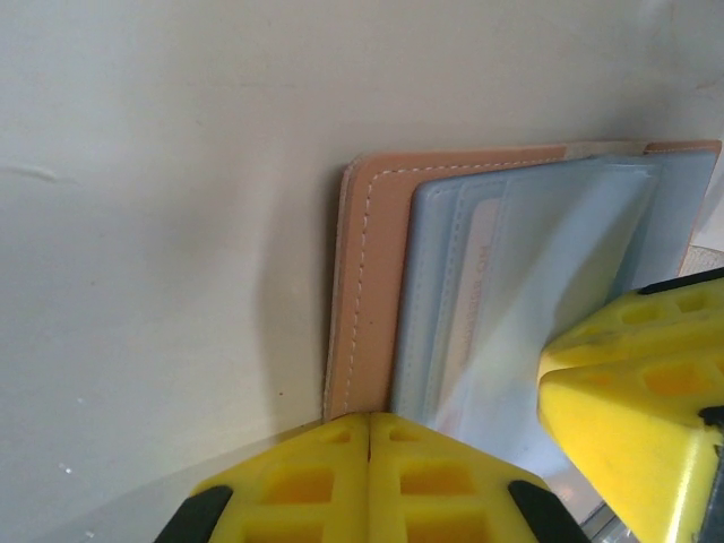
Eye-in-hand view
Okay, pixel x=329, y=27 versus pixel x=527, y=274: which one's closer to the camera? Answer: pixel x=329, y=27
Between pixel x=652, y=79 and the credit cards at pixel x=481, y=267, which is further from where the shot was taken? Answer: pixel x=652, y=79
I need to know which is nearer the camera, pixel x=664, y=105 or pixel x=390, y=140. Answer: pixel x=390, y=140
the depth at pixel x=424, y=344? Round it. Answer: 3 inches
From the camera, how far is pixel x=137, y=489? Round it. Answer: 3 inches
